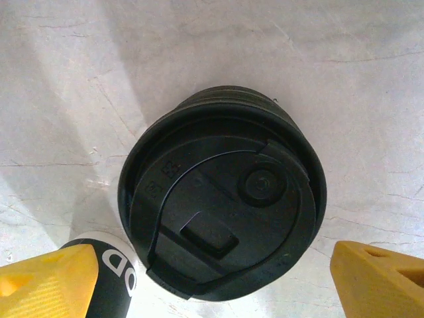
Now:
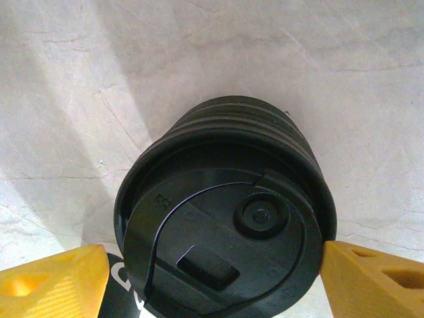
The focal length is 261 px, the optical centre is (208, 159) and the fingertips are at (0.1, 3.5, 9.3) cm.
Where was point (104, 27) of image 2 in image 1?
[102, 14]
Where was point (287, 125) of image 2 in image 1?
[279, 108]
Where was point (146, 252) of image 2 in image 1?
[152, 218]
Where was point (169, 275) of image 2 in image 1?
[171, 243]
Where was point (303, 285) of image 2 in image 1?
[296, 253]
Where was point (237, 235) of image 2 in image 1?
[239, 202]
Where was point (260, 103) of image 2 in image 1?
[252, 91]
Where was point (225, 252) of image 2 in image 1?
[228, 219]
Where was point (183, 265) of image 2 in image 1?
[184, 233]
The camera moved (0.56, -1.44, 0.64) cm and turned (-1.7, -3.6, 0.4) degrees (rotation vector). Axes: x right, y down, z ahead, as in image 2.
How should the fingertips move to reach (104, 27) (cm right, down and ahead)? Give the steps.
In image 1: (102, 14)
Lens distortion: small
With the camera's turn undone = (102, 14) rotated by (1.7, 3.6, -0.4) degrees = (118, 8)
Parallax in y = 8 - 27 = -19 px
Pixels from centre = 8 - 159 = -151 px
Depth = (focal length · move down - pixels from centre · move ahead) / parallax = (261 · (-1.44) - (-151) · 0.64) / (-19) = (-375.84 - (-96.64)) / (-19) = -279.2 / (-19) = 14.7 cm
Right of the camera ≈ -6.0 cm
Down from the camera ≈ -7.5 cm
Offset = (right, down, depth) - fingertips = (-6.0, -7.5, 14.7) - (0.1, 3.5, 9.3) = (-6.1, -11.0, 5.4) cm
Between the fingers? no
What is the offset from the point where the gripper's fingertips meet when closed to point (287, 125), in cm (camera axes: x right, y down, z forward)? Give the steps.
In image 1: (279, 108)
Lens distortion: small
With the camera's turn undone = (279, 108) rotated by (1.7, 3.6, -0.4) degrees = (297, 98)
Parallax in y = 98 - 125 = -27 px
Pixels from centre = 98 - 159 = -61 px
Depth = (focal length · move down - pixels from centre · move ahead) / parallax = (261 · (-1.44) - (-61) · 0.64) / (-27) = (-375.84 - (-39.04)) / (-27) = -336.8 / (-27) = 12.5 cm
Right of the camera = (x - centre x) · depth / focal length = (287 - 208) · 12.5 / 261 = 3.8 cm
Down from the camera = (y - centre y) · depth / focal length = (125 - 159) · 12.5 / 261 = -1.6 cm
Offset = (right, down, depth) - fingertips = (3.8, -1.6, 12.5) - (0.1, 3.5, 9.3) = (3.7, -5.1, 3.2) cm
Between the fingers? no
